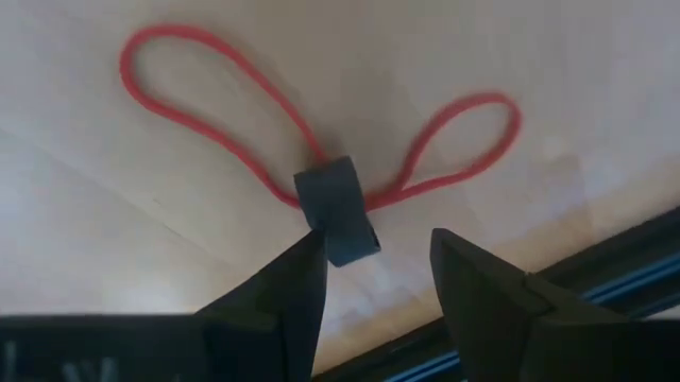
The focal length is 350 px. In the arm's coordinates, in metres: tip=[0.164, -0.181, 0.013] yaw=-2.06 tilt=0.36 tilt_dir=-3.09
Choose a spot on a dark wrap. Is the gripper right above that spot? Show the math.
Dark wrap: pixel (338, 213)
Where the gripper would land: (368, 238)
Gap right in the picture ≈ -0.009 m
Gap up in the picture ≈ 0.010 m
Picture right, in the arm's axes = (cos(yaw), sin(yaw)) = (cos(-2.06), sin(-2.06)) = (-0.470, -0.883)
Picture up, in the arm's axes = (-sin(yaw), cos(yaw)) = (0.883, -0.470)
Move = gap right × picture right + gap up × picture up = -0.009 × (-0.470, -0.883) + 0.010 × (0.883, -0.470) = (0.013, 0.003) m
New position = tip + move = (0.164, -0.181) + (0.013, 0.003) = (0.177, -0.178) m
Distance to move = √(0.013² + 0.003²) = 0.013 m
Lined up (within 0.02 m)? 0.013 < 0.02, so yes
